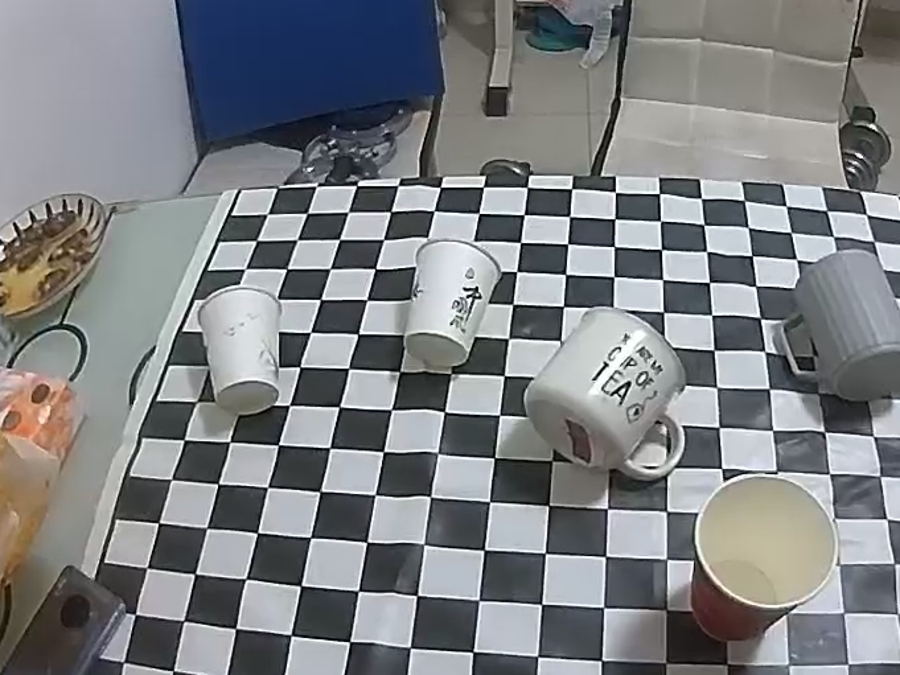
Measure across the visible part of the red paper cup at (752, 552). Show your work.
True size ≈ 8.3 cm
Endpoints: (713, 493), (792, 610)
Size in the image = √((792 - 713)² + (610 - 493)²) = 141 px
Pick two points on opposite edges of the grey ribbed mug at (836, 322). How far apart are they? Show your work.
True size ≈ 12.3 cm
Endpoints: (810, 263), (873, 402)
Size in the image = √((873 - 810)² + (402 - 263)²) = 153 px
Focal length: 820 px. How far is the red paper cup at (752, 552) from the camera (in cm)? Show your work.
Depth = focal length × true size / size in the image = 820 × 8.3 / 141 = 48.3 cm
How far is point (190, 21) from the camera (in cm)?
112.0
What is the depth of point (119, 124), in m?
0.984
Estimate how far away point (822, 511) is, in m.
0.467
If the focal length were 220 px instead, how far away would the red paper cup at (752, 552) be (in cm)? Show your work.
Depth = focal length × true size / size in the image = 220 × 8.3 / 141 = 13.0 cm
